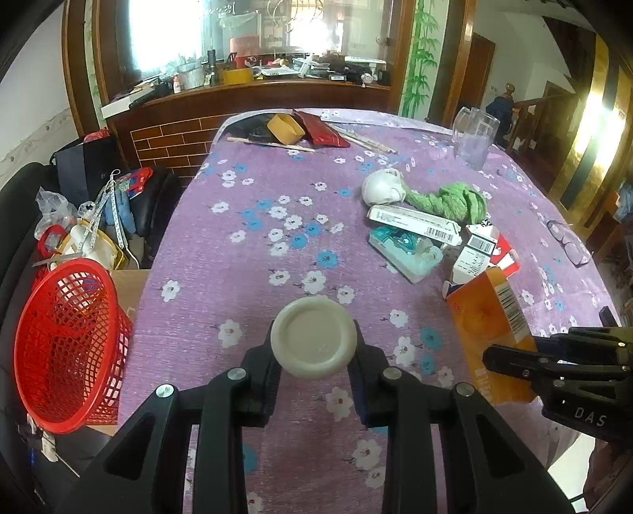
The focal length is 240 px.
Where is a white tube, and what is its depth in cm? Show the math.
Position in the image: (313, 343)
Edge pixels: (271, 348), (355, 327)
Size in pixels = sqrt((355 - 271)^2 + (348 - 327)^2) = 87 px
True size ≈ 3.0 cm
Depth = focal length * true size / size in pixels = 240 * 3.0 / 87 = 8.3 cm
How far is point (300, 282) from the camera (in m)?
0.240
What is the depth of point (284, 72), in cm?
65.5
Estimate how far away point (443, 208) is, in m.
0.309
